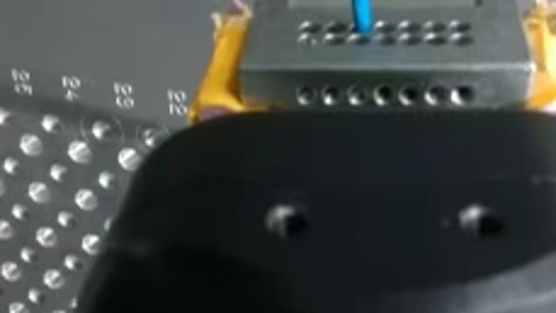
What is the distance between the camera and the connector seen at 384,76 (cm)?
11.4 cm
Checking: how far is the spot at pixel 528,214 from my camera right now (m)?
0.074 m
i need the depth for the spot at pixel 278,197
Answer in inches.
3.2 in
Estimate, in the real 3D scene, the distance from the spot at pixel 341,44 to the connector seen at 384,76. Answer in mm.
10 mm
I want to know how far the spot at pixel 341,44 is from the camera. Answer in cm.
12.0 cm
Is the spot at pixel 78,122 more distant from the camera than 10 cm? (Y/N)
Y
